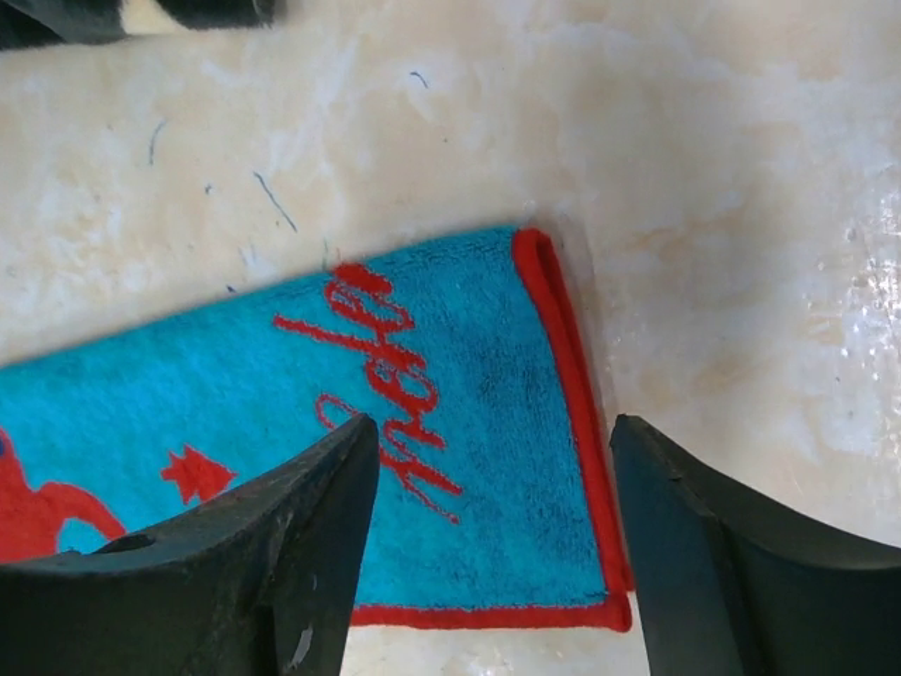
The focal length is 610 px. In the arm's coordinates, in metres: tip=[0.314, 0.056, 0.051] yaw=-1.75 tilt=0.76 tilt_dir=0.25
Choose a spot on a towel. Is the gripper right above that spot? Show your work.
Towel: at (86, 442)
Going straight down, the gripper lands at: (540, 394)
Gap right in the picture ≈ -0.204 m
Gap up in the picture ≈ -0.043 m
Picture right, in the arm's axes = (cos(yaw), sin(yaw)) = (cos(-1.75), sin(-1.75)) = (-0.178, -0.984)
Picture up, in the arm's axes = (-sin(yaw), cos(yaw)) = (0.984, -0.178)
Move = gap right × picture right + gap up × picture up = -0.204 × (-0.178, -0.984) + (-0.043) × (0.984, -0.178) = (-0.006, 0.208) m
Goal = tip + move = (0.314, 0.056) + (-0.006, 0.208) = (0.308, 0.264) m
Length of the move = √((-0.006)² + 0.208²) = 0.208 m
Lined up (within 0.02 m)? 0.208 ≥ 0.02, so no
